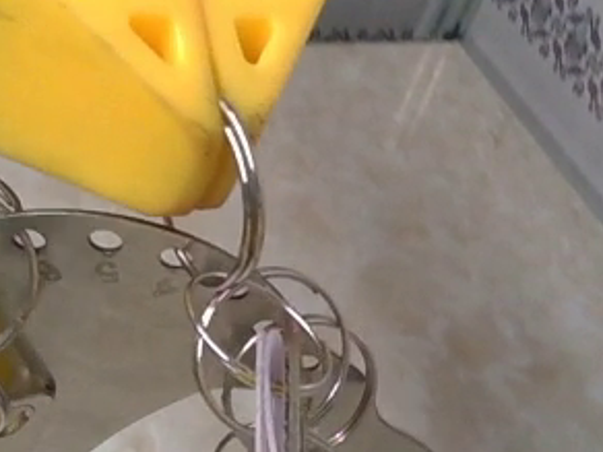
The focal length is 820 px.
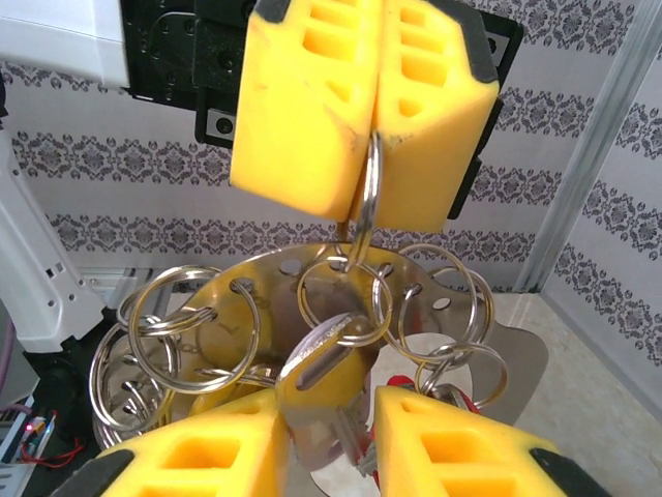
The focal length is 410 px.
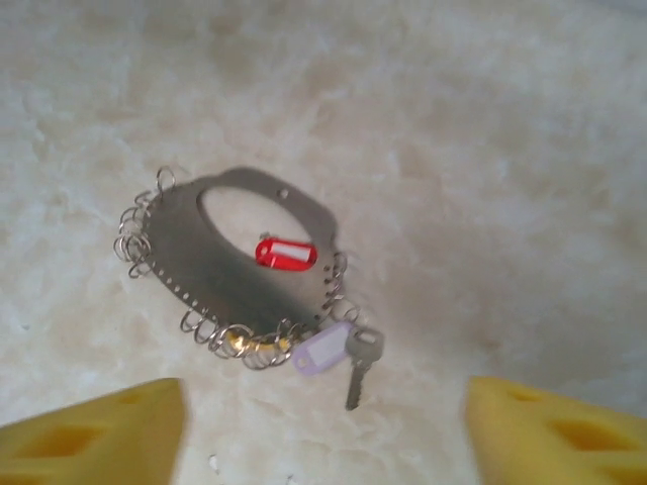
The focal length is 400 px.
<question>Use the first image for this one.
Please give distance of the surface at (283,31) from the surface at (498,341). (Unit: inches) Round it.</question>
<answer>20 inches</answer>
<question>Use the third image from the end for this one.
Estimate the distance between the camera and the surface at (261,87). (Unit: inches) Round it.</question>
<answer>4 inches</answer>
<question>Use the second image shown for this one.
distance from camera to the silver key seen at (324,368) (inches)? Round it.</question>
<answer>4 inches</answer>
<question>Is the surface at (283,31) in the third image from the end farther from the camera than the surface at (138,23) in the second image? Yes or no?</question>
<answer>No</answer>
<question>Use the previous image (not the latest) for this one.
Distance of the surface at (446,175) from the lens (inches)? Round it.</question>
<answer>3 inches</answer>
